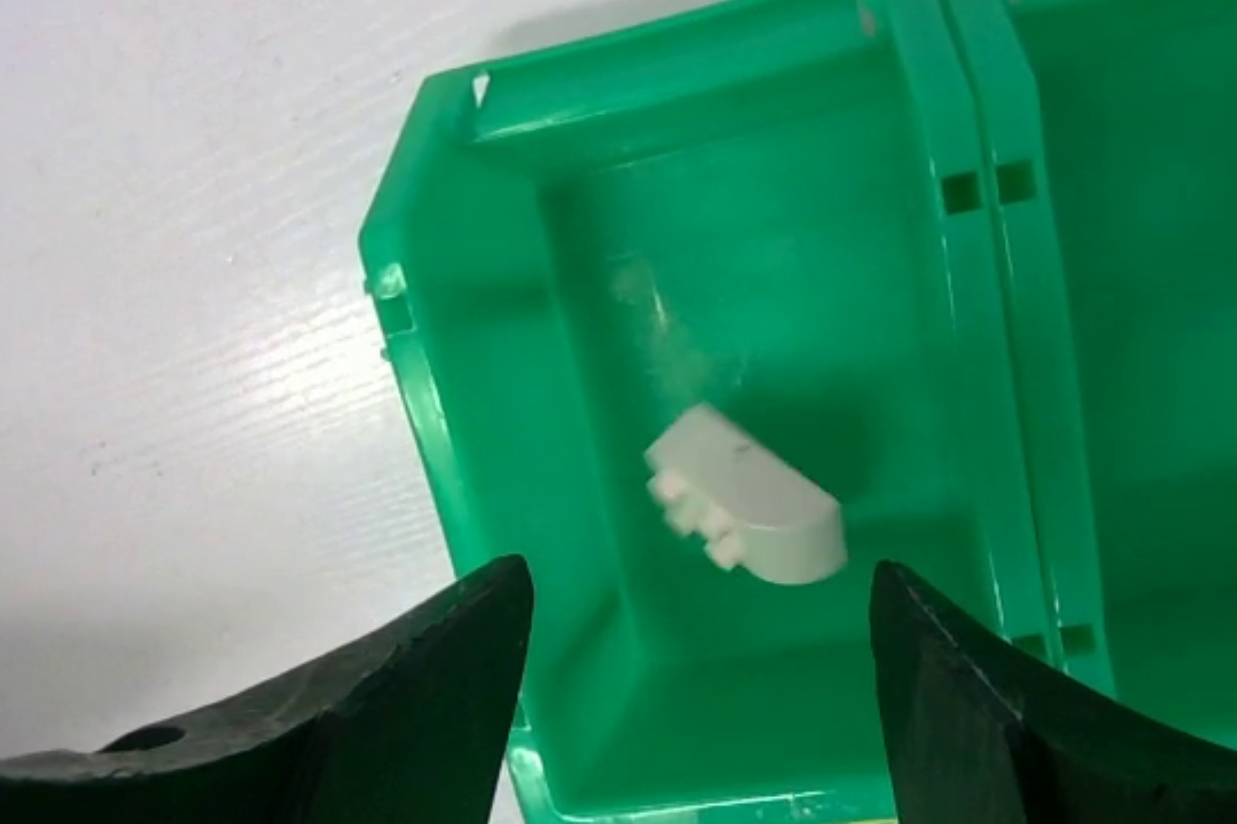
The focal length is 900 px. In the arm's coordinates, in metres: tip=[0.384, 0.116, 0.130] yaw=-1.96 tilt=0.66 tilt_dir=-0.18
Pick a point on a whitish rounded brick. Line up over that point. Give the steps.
Whitish rounded brick: pixel (750, 502)
Where the gripper would land: (754, 482)
Offset right in the picture ≈ -0.001 m
Offset up in the picture ≈ -0.004 m
Picture right, in the arm's axes = (cos(yaw), sin(yaw)) = (cos(-1.96), sin(-1.96)) = (-0.379, -0.925)
Picture up, in the arm's axes = (-sin(yaw), cos(yaw)) = (0.925, -0.379)
Move = offset right * picture right + offset up * picture up = -0.001 * (-0.379, -0.925) + (-0.004) * (0.925, -0.379) = (-0.003, 0.002) m
New position = tip + move = (0.384, 0.116) + (-0.003, 0.002) = (0.381, 0.118) m
Distance to move = sqrt((-0.003)^2 + 0.002^2) = 0.004 m
Lined up already (within 0.02 m)? 0.004 < 0.02, so yes
